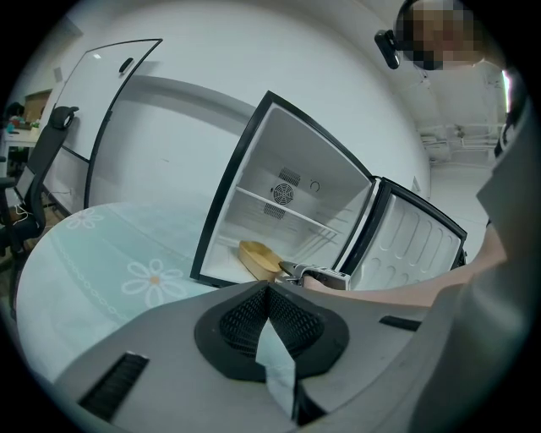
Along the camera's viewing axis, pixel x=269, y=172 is 46 cm out.
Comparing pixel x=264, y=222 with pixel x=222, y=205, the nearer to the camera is pixel x=222, y=205.
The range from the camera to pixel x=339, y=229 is 40 cm.
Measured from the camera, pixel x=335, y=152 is 29 cm away.
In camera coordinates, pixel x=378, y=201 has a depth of 31 cm.
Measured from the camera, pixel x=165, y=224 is 45 cm away.
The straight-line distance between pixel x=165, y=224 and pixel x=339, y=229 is 68 cm.
